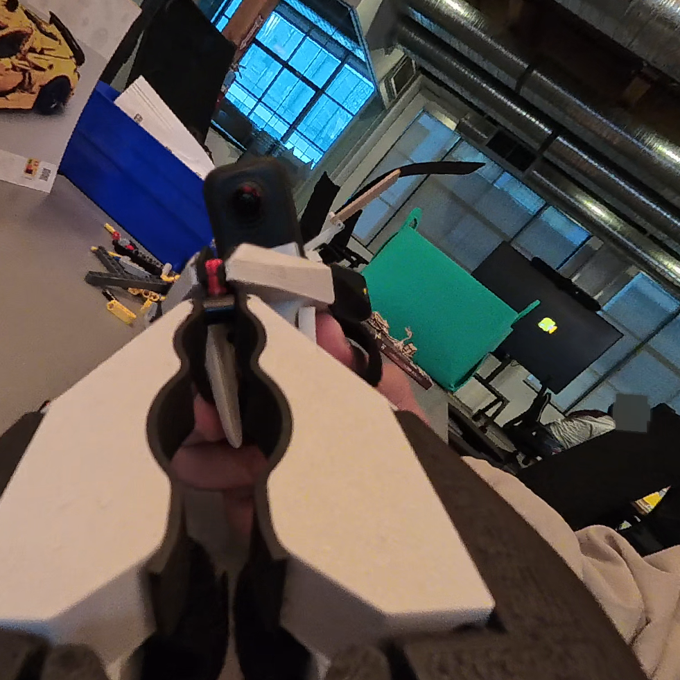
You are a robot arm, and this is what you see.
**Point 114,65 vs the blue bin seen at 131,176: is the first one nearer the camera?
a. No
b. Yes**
a. No

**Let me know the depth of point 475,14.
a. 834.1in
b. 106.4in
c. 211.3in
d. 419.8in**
c. 211.3in

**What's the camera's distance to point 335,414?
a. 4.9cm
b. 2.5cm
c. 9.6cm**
c. 9.6cm

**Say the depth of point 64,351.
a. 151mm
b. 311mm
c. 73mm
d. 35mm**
b. 311mm

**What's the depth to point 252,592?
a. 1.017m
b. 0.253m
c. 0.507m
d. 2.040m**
b. 0.253m

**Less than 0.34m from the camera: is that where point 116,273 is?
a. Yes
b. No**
b. No

